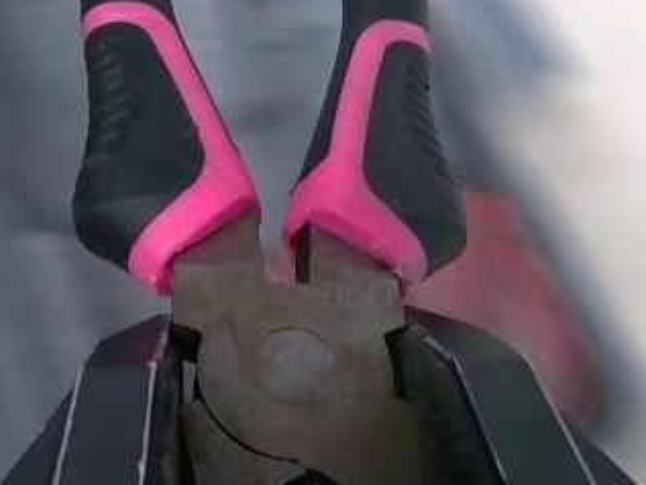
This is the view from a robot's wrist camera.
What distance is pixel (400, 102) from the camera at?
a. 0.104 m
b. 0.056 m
a. 0.104 m
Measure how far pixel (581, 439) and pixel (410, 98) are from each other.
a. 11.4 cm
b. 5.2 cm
b. 5.2 cm
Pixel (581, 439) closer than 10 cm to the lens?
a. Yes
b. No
a. Yes
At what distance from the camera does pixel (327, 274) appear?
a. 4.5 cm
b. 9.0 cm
b. 9.0 cm
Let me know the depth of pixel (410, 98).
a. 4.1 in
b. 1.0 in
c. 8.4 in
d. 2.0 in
a. 4.1 in
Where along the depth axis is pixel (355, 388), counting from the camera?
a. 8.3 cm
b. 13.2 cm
a. 8.3 cm
